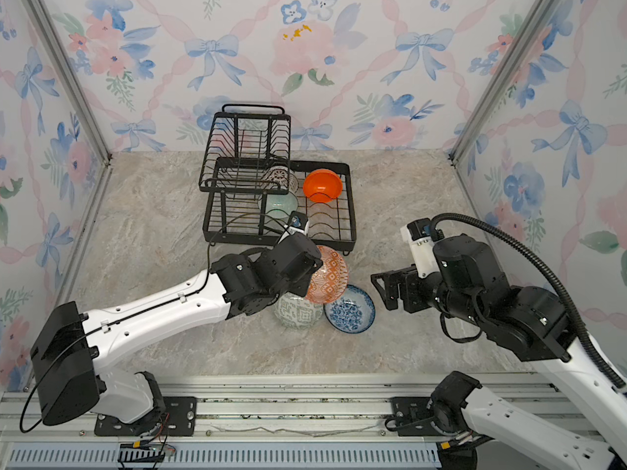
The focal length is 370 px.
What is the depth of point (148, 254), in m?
0.994
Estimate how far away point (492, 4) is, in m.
0.892
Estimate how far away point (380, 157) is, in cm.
123.0
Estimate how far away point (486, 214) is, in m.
1.129
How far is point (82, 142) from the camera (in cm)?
113.7
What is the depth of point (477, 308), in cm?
47.7
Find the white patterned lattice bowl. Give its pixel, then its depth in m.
(276, 182), 0.805 m
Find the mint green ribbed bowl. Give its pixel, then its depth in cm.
(279, 207), 106.4 cm
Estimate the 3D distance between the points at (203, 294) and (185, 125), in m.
0.787
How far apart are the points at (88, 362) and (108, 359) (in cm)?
2.5
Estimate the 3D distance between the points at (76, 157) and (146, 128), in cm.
22.7
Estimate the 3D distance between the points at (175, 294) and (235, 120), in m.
0.626
